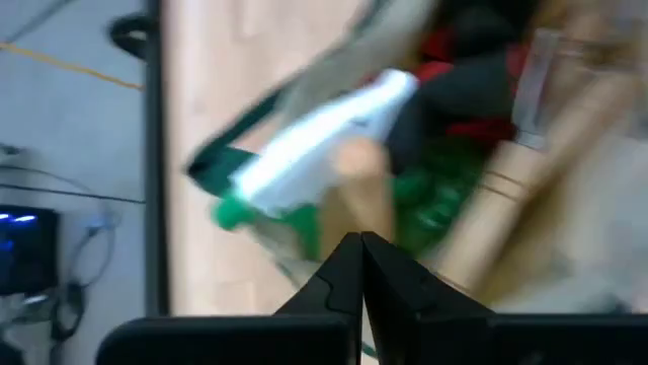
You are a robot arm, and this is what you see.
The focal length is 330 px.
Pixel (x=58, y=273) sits 1.869 m from the camera.
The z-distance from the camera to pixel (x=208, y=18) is 0.397 m.
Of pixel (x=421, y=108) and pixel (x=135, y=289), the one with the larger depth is pixel (x=135, y=289).
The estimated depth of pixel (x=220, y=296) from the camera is 0.325 m.
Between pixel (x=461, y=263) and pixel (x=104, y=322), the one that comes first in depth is pixel (x=461, y=263).
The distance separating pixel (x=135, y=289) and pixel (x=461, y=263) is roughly 1.816 m.
